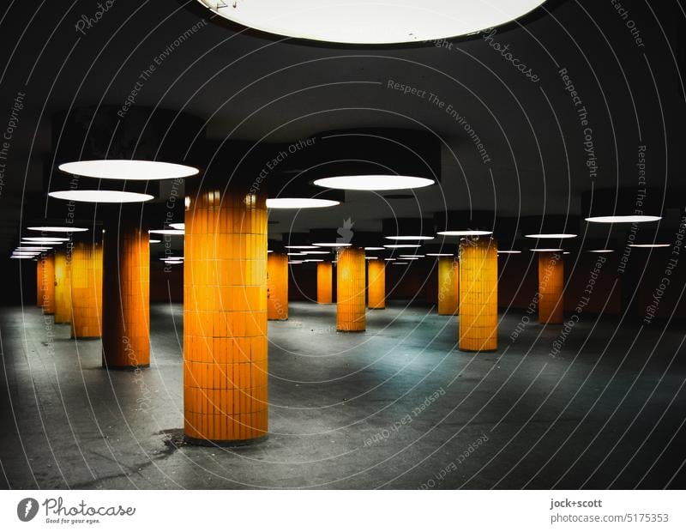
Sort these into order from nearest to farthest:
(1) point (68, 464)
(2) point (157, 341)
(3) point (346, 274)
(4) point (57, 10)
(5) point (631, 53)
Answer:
(4) point (57, 10), (5) point (631, 53), (1) point (68, 464), (2) point (157, 341), (3) point (346, 274)

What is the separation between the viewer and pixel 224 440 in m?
9.75

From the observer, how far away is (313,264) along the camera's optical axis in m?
61.5

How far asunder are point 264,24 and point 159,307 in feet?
146

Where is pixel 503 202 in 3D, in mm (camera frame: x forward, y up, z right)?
(19234, 2073, 5287)

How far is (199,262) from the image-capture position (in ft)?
32.1

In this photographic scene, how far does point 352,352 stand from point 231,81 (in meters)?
16.0

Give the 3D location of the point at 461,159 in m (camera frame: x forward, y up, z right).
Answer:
(12.05, 2.20, 2.45)

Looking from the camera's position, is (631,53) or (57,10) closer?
(57,10)

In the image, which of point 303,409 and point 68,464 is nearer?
point 68,464

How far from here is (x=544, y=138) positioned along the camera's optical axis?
10102mm

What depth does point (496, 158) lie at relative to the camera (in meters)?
12.0

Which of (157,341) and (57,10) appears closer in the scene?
(57,10)

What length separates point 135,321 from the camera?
17734 mm

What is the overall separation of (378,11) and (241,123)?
437 cm

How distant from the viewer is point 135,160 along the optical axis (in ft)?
25.6

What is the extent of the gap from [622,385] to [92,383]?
13.9m

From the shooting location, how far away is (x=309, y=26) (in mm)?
5105

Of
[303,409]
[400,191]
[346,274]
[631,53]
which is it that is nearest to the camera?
[631,53]

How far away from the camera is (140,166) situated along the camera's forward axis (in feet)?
27.8

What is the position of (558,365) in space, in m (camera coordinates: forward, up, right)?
(18.73, -3.17, 6.91)

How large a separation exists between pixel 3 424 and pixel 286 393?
6.01 meters

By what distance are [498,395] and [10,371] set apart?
14121 mm
